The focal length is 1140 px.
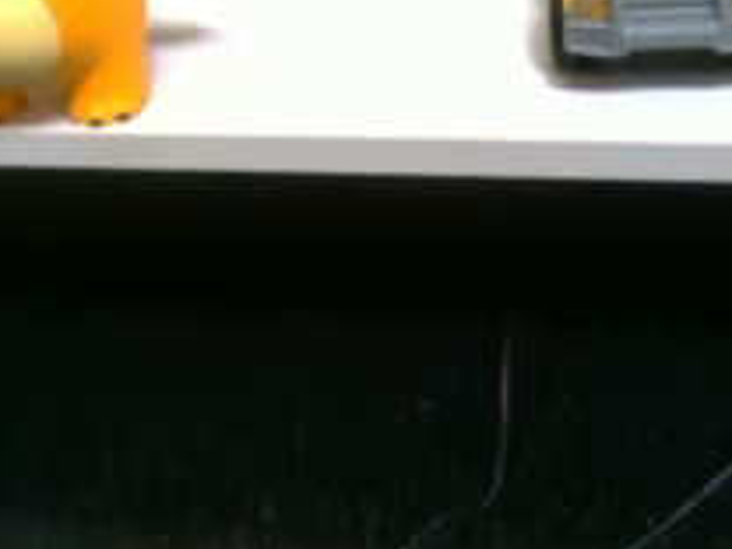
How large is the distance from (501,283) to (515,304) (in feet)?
0.048

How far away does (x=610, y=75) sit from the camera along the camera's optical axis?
32.5 centimetres

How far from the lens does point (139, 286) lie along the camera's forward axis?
1.459 ft

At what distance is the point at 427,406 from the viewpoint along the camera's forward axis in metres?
0.362

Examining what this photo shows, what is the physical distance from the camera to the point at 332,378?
1.249ft

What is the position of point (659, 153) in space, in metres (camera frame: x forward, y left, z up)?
(0.294, -0.078, 0.032)

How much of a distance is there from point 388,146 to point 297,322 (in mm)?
116

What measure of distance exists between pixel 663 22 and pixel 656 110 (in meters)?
0.023

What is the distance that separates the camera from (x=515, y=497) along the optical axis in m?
0.323

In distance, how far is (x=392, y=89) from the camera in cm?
33.2

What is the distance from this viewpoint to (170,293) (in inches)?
17.20

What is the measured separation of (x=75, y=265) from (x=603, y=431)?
229 millimetres

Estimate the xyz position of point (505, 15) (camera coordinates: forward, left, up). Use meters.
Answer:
(0.367, -0.046, 0.084)

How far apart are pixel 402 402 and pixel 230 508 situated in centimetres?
6.6

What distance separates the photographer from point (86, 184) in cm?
52.2

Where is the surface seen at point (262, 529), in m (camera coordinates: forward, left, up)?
(0.325, 0.028, -0.072)

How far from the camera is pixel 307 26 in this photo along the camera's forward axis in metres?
0.380
